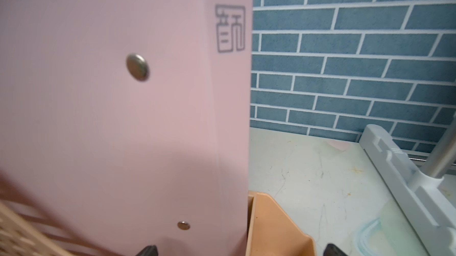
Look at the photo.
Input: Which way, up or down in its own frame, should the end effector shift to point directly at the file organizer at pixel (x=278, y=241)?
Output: For pointing at the file organizer at pixel (x=278, y=241), the required vertical shift in the gripper's frame is down.
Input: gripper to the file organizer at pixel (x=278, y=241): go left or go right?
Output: To line up with the file organizer at pixel (x=278, y=241), the gripper must shift right.
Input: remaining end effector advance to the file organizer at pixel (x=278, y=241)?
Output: To be level with the file organizer at pixel (x=278, y=241), the gripper must still advance 6.3 cm.
